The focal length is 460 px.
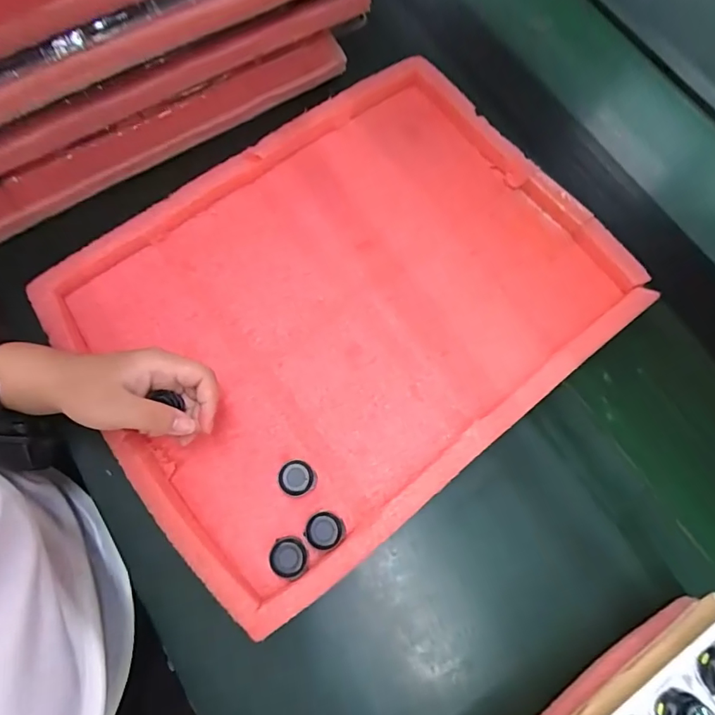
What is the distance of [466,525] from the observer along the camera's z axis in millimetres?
404

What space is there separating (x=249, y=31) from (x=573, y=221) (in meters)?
0.347

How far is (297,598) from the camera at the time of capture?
0.346 metres

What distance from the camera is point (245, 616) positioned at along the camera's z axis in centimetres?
33.9

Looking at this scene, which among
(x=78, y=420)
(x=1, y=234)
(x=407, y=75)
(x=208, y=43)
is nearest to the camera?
(x=78, y=420)

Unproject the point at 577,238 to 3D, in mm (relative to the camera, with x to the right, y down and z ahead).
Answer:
(215, -117, 451)

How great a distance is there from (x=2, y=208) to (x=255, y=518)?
1.190 feet

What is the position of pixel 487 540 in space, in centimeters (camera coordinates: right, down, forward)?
(11.3, 16.0, 40.1)

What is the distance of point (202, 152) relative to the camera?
1.668 ft

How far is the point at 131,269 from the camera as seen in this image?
0.435 meters

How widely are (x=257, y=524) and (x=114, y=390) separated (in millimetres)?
152

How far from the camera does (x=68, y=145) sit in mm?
405

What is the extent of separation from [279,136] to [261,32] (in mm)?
87

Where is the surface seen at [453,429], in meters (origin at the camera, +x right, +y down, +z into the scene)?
(0.084, 0.063, 0.400)

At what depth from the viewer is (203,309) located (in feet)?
1.407

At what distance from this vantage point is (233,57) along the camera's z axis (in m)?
0.425

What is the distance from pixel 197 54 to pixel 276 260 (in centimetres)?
18.7

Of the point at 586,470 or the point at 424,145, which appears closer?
the point at 586,470

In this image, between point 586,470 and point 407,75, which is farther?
point 407,75

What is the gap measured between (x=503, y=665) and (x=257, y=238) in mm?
433

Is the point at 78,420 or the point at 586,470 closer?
the point at 78,420

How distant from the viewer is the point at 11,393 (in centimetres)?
33.6

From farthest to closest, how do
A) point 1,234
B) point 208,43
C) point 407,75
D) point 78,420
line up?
1. point 407,75
2. point 1,234
3. point 208,43
4. point 78,420
